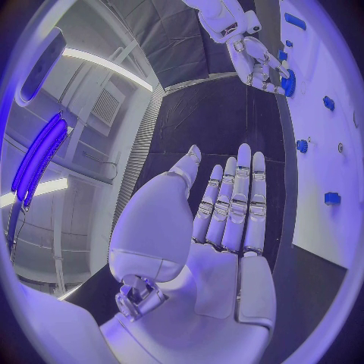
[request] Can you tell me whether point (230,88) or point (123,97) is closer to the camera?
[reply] Point (230,88).
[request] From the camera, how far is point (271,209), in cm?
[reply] 42.2 cm.
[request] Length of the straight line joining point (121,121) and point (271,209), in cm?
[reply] 215.0 cm.
